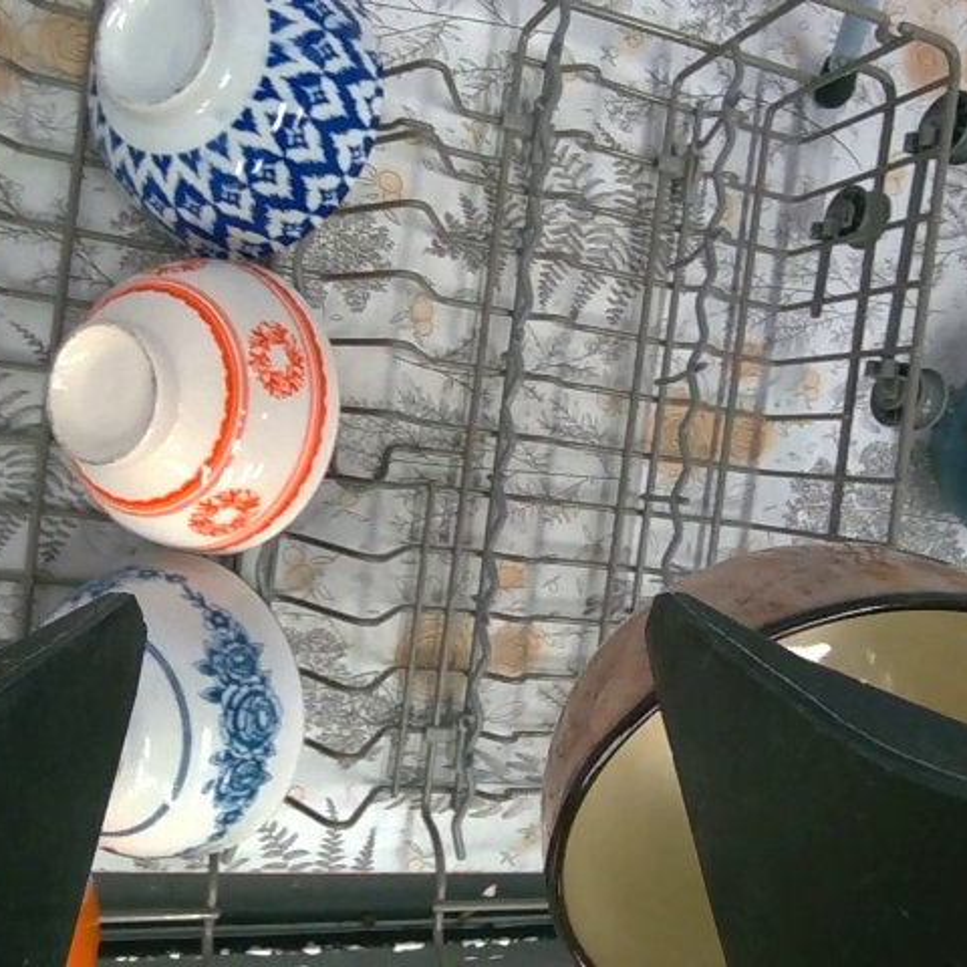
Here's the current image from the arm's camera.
Suppose a robot must pull the blue diamond-patterned bowl seen at x=242, y=113, not push it, so it ends up further off-centre in the image. Which side of the blue diamond-patterned bowl seen at x=242, y=113 should the gripper hold, left or right? Left
Would cropping away the right half of the photo leave the part of the red-and-white bowl seen at x=196, y=401 in it? Yes
